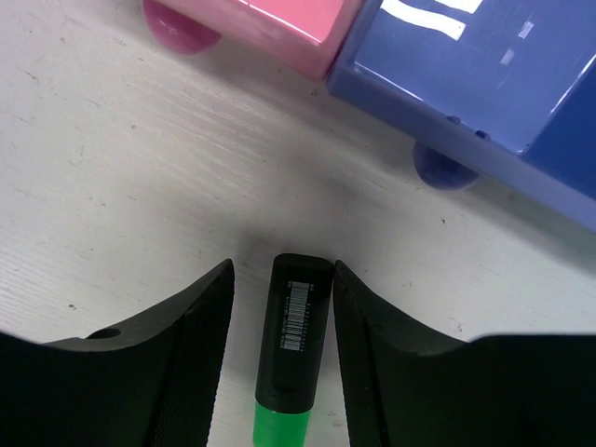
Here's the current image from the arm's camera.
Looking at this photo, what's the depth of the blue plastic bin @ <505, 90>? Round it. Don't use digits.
Eleven centimetres.
